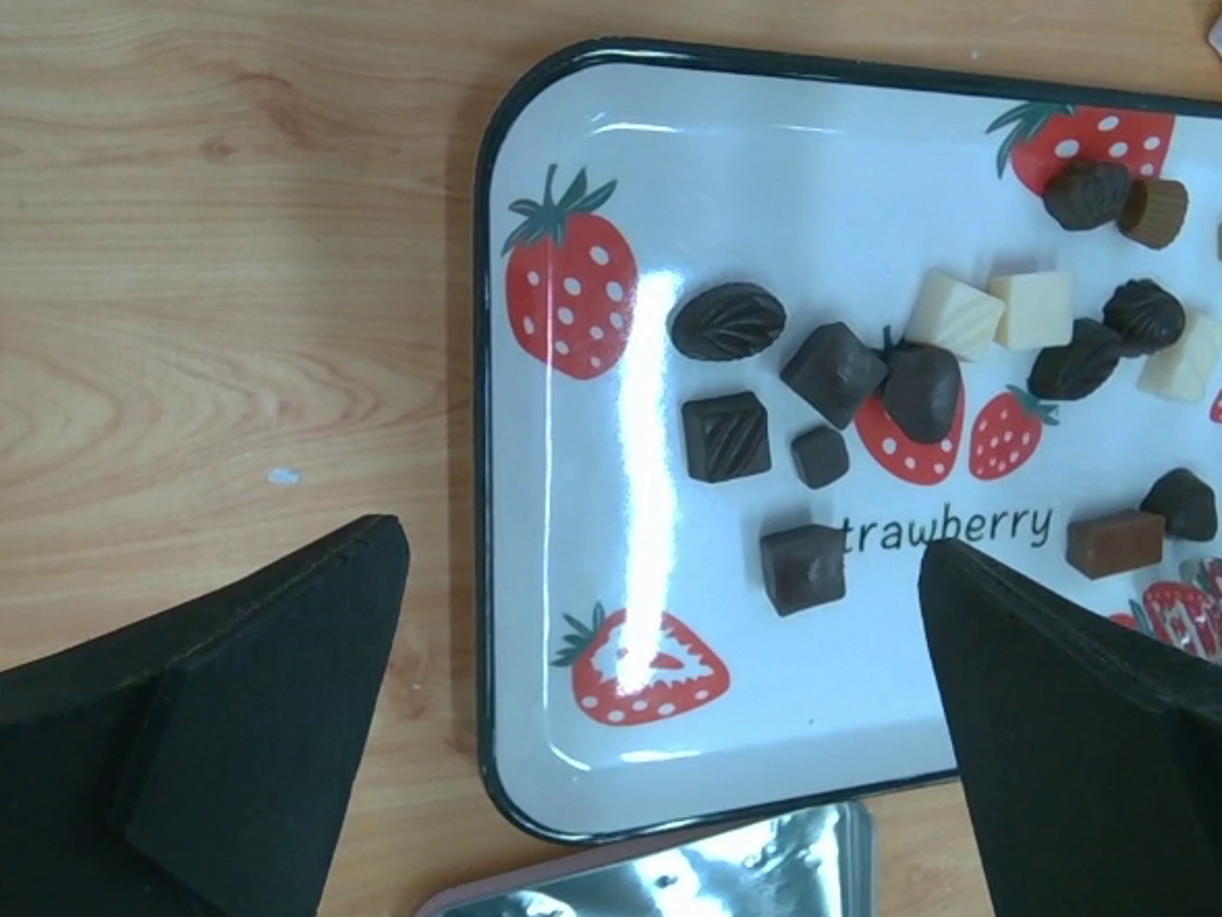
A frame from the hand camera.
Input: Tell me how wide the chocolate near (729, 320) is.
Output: Close to 2.4 centimeters.
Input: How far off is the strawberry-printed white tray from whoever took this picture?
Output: Approximately 27.9 centimeters.
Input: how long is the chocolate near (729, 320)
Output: I'd put the chocolate near (729, 320) at 3.6 centimeters.
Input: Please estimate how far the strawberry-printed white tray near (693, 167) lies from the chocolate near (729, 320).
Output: Close to 4.9 centimeters.
